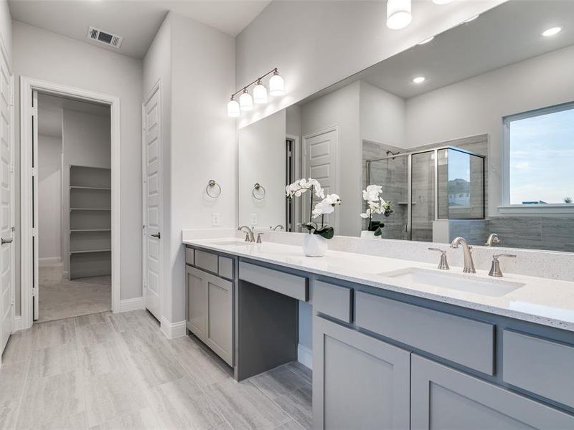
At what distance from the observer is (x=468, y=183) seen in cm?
140

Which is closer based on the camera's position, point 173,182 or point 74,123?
point 173,182

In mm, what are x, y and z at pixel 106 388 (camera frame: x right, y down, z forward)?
(-1113, 1075, 1945)

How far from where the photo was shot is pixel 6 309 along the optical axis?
2.60 metres

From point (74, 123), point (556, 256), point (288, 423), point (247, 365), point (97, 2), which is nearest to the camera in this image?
point (556, 256)

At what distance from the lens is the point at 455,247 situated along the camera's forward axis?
1.31 metres

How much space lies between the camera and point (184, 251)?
111 inches

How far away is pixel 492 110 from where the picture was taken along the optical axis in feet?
4.35

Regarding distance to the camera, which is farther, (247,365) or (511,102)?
(247,365)

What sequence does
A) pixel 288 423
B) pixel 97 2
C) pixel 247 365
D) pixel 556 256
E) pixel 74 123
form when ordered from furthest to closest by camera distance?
pixel 74 123, pixel 97 2, pixel 247 365, pixel 288 423, pixel 556 256

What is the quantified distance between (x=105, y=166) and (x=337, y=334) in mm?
5388

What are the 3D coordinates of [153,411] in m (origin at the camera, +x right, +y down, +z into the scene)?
(-0.73, 1.08, 1.71)

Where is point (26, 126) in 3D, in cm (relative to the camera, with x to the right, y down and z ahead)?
(-247, -84, 301)

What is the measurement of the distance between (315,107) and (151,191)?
202 cm

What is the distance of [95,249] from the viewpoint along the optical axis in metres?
5.37

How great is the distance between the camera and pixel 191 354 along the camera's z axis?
2424 mm

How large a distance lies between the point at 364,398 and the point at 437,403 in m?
0.31

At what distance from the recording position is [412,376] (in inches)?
39.7

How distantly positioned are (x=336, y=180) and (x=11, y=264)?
295 centimetres

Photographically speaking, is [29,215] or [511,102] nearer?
[511,102]

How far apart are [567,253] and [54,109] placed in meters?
6.43

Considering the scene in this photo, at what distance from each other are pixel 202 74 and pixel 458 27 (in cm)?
225

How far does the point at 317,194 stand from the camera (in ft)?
7.00
